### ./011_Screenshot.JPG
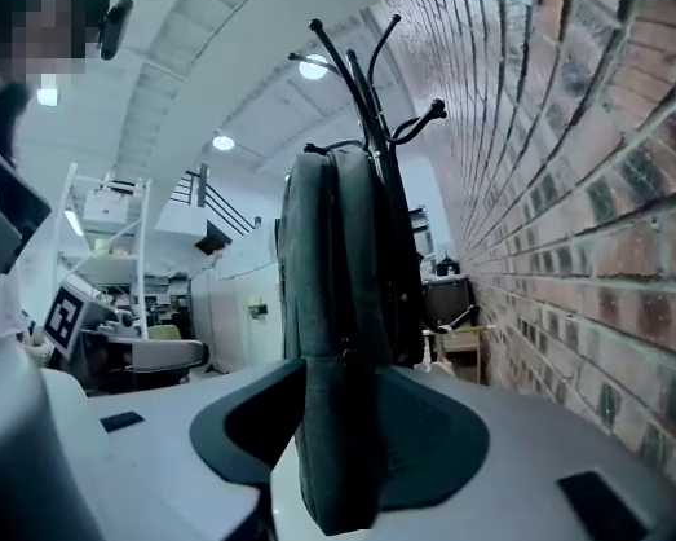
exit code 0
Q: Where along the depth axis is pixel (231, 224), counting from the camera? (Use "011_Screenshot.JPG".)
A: About 4.00 m
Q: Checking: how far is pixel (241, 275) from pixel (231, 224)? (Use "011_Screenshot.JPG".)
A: About 2.61 m
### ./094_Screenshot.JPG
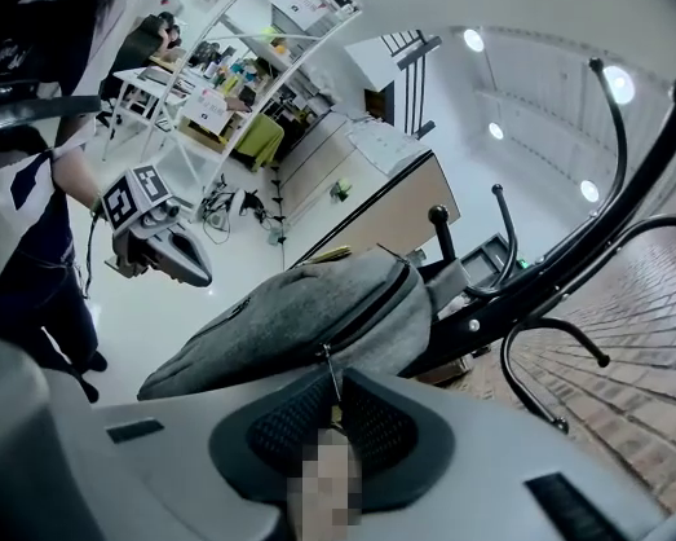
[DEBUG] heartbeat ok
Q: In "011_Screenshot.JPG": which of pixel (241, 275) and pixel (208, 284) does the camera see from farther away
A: Pixel (208, 284)
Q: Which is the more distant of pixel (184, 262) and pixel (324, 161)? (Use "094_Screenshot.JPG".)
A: Pixel (324, 161)
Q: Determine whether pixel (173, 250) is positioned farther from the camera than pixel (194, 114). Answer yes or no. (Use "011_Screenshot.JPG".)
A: Yes
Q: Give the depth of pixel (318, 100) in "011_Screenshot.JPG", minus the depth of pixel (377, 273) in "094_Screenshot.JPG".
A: 3.20 m
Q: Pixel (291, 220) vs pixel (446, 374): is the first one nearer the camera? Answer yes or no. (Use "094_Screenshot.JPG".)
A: No
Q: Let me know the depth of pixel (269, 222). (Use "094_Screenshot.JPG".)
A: About 2.28 m
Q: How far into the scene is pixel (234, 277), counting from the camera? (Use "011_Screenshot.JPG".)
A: About 2.10 m
